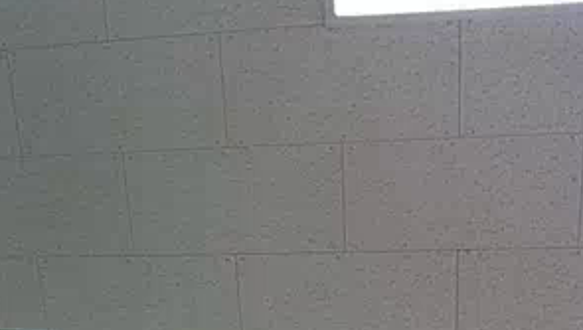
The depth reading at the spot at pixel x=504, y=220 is 112.8 centimeters.
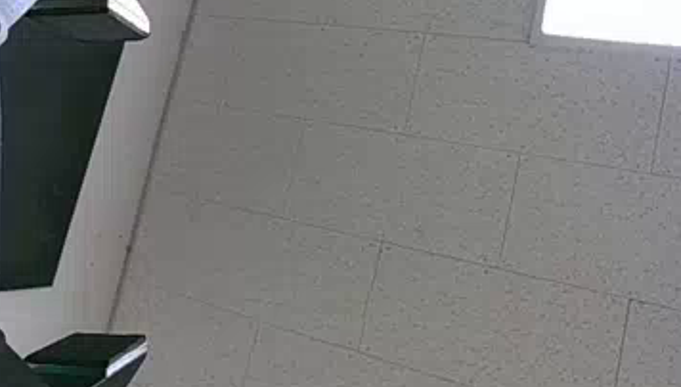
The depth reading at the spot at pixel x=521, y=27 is 108.2 centimeters.
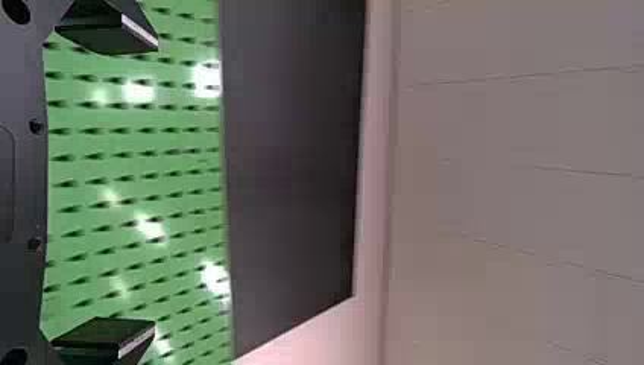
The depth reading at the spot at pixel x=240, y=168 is 94.3 centimeters.
